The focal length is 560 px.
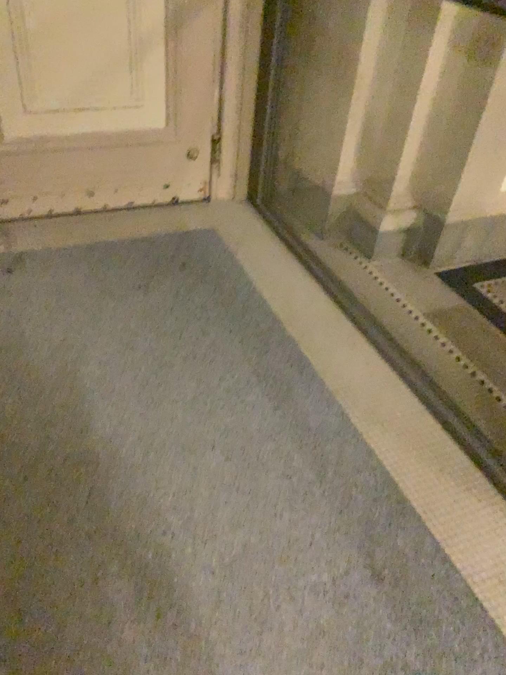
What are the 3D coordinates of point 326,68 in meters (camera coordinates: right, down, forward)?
(0.33, -1.14, 2.44)

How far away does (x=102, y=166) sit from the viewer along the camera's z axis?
101 inches

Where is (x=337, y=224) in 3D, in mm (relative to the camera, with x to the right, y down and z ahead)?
(401, -498, 2621)

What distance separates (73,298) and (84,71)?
96 cm

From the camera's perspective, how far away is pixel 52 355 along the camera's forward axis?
1.90m

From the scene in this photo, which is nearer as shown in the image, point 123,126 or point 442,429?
point 442,429

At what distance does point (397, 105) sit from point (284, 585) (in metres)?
1.97

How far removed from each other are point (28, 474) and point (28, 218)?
1.44 meters

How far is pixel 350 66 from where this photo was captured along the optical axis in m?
2.29

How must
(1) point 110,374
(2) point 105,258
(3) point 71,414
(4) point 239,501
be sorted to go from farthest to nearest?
(2) point 105,258, (1) point 110,374, (3) point 71,414, (4) point 239,501

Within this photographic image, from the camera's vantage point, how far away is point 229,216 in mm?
2770

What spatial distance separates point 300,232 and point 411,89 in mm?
792

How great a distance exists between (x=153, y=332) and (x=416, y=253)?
1.34m

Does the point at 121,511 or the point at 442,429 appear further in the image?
the point at 442,429

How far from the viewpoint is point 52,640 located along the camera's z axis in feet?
3.97

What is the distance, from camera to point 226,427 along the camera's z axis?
5.65ft

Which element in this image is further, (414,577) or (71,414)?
(71,414)

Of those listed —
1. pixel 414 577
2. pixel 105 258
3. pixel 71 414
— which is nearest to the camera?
pixel 414 577

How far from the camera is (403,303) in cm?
230

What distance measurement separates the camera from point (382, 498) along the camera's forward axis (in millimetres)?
1562

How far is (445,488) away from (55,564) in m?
1.07

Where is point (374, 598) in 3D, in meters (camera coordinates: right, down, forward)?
(0.29, 0.64, 1.34)

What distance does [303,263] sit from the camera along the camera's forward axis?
8.30 feet
